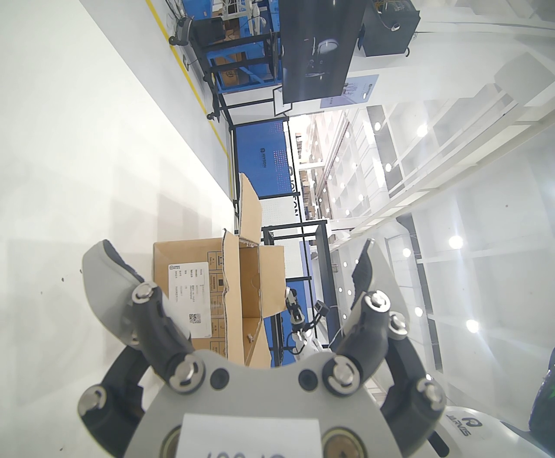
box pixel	(217, 282)
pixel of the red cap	No red cap visible
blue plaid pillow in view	No
